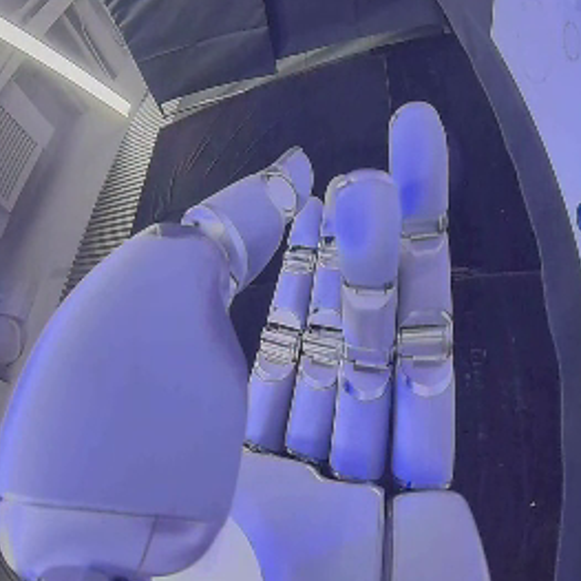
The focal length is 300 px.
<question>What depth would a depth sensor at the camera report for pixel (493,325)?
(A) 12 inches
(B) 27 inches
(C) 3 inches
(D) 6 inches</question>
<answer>B</answer>
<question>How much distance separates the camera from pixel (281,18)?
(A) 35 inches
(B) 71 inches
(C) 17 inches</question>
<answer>A</answer>
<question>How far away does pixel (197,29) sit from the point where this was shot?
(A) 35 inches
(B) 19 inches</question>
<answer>A</answer>
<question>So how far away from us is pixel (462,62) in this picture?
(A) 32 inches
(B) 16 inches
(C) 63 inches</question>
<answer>A</answer>
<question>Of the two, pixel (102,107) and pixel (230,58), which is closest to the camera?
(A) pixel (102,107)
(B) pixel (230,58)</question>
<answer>B</answer>
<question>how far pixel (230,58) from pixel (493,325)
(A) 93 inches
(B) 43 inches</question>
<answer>B</answer>
